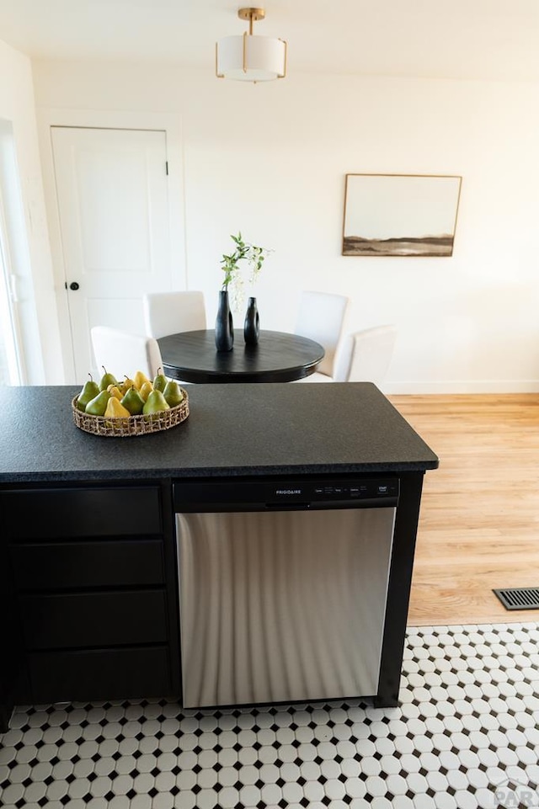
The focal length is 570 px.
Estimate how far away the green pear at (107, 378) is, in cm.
180.4
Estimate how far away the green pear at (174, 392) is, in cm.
181.2
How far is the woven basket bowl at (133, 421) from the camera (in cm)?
170.5
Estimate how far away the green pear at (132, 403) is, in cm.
171.7
